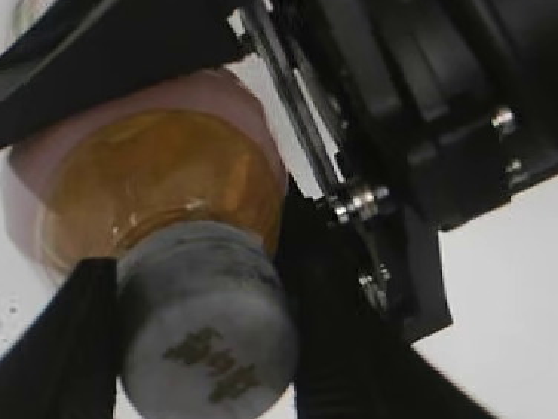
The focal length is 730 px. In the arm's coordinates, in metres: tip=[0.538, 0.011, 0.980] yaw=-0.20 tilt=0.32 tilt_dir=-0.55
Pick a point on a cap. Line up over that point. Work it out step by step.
Cap: pixel (207, 346)
Going straight down, the gripper lands at: (210, 321)
Gap right in the image ~ -0.005 m
Gap up in the image ~ 0.007 m, after correcting for the viewing angle (in raw pixels, the point is below the landing spot)
Image right, in the arm's axes = (cos(yaw), sin(yaw)) = (cos(-0.20), sin(-0.20)) = (0.980, -0.199)
Image up, in the arm's axes = (-sin(yaw), cos(yaw)) = (0.199, 0.980)
Move = gap right * image right + gap up * image up = -0.005 * (0.980, -0.199) + 0.007 * (0.199, 0.980) = (-0.004, 0.008) m
New position = tip + move = (0.538, 0.011) + (-0.004, 0.008) = (0.534, 0.019) m
Length of the move = sqrt((-0.004)**2 + 0.008**2) = 0.009 m
Lined up already (within 0.02 m)? 0.009 < 0.02, so yes
